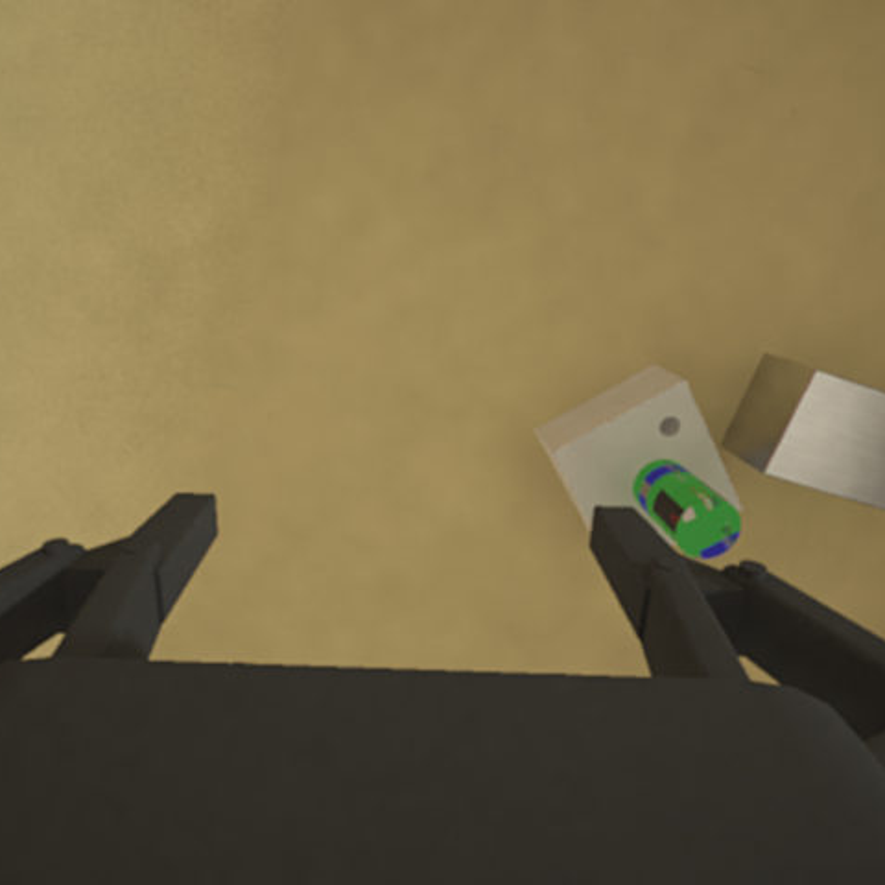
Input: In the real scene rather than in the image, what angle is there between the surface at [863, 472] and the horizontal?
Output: Approximately 0°.
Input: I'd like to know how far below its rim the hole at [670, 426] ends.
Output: Approximately 0.3 in.
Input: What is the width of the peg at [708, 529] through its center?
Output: Approximately 1.1 in.
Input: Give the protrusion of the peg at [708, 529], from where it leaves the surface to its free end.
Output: Approximately 1.9 in.
